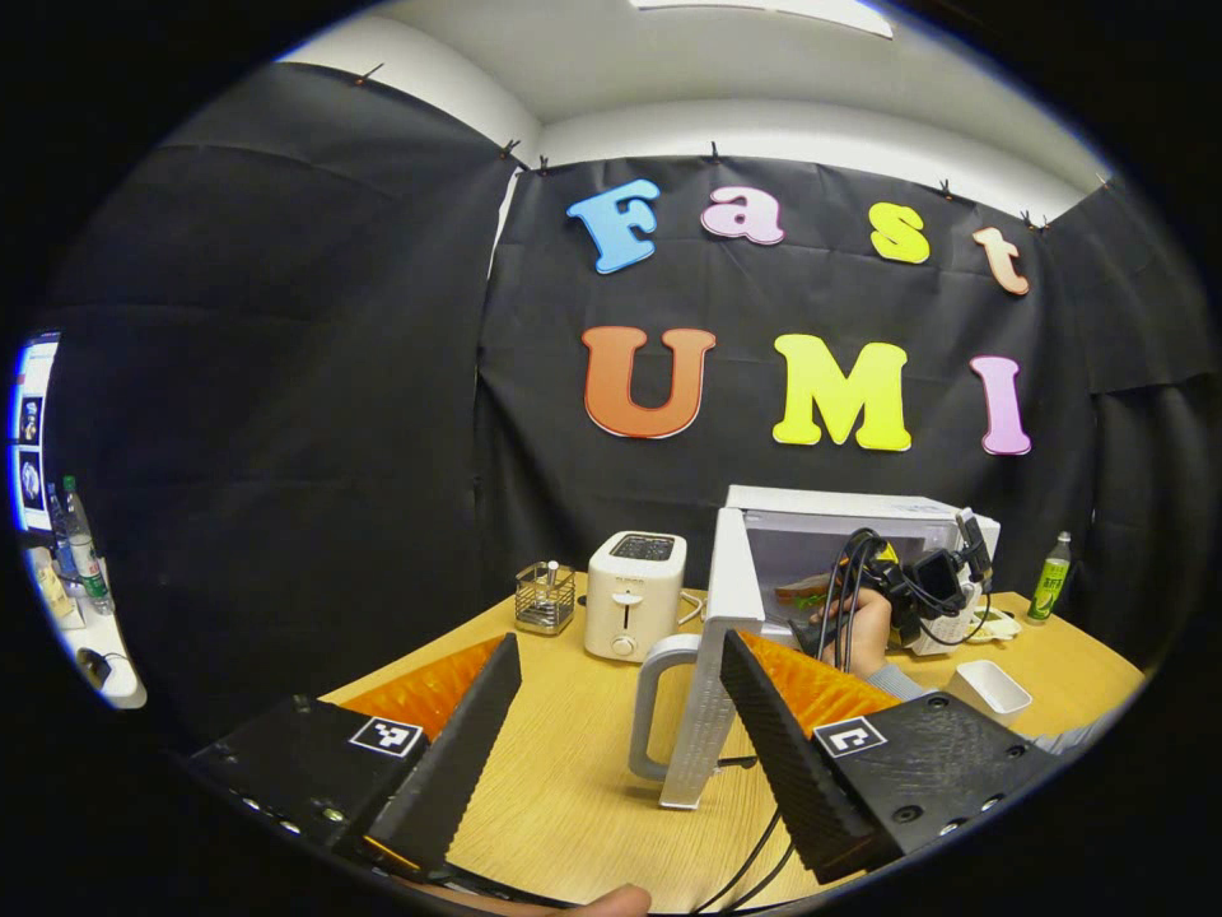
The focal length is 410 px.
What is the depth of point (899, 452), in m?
0.79
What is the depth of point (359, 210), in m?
0.54
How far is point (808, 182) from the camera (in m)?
0.82
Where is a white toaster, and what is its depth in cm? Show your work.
Position in the image: (633, 571)
Opposite edges: (587, 590), (677, 601)
Apparent size = √((677 - 587)² + (601 - 590)²) = 91 px
Actual size ≈ 11.1 cm
Depth = focal length × actual size / apparent size = 410 × 11.1 / 91 = 50.0 cm
